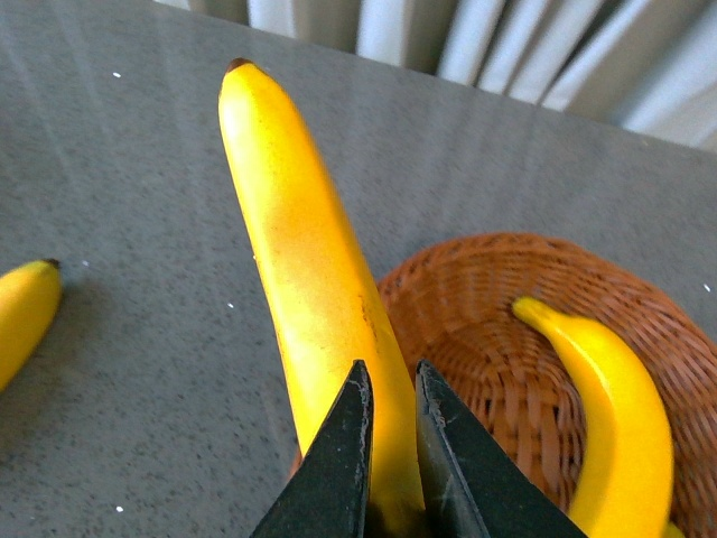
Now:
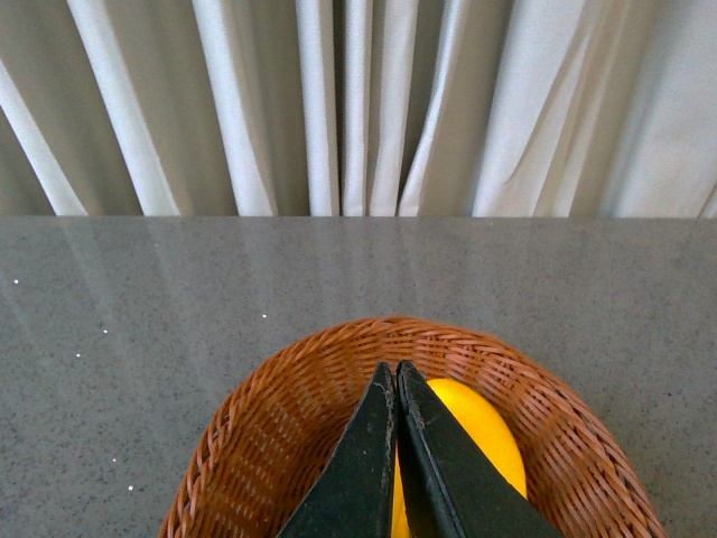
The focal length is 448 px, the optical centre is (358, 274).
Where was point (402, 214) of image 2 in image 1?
[547, 105]
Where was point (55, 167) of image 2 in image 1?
out of view
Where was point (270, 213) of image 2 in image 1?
[397, 62]
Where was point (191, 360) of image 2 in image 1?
hidden
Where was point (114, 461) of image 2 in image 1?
[231, 306]
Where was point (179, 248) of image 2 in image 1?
[293, 80]
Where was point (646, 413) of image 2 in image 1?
out of view
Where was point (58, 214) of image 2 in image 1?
[157, 1]
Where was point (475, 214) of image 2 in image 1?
[627, 126]
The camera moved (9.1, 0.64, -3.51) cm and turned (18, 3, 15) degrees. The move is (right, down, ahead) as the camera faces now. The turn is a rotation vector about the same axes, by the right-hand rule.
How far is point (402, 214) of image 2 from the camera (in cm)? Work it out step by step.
Same point in image 1: (547, 105)
Lens distortion: small
With the camera's turn undone = (547, 105) rotated by (-18, -3, -15) degrees = (479, 218)
Shift in x = 479 − 402 = 77 px
Pixels from centre = 479 − 358 = 121 px
Depth = (focal length × move right − pixels from centre × move ahead) ÷ shift = (448 × 9.1 − 121 × (-3.51)) ÷ 77 = (4076.8 − (-424.71)) ÷ 77 = 4501.51 ÷ 77 = 58.5 cm
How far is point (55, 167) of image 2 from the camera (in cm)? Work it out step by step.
Same point in image 1: out of view, so can't triangulate
Depth ≈ 56.2 cm
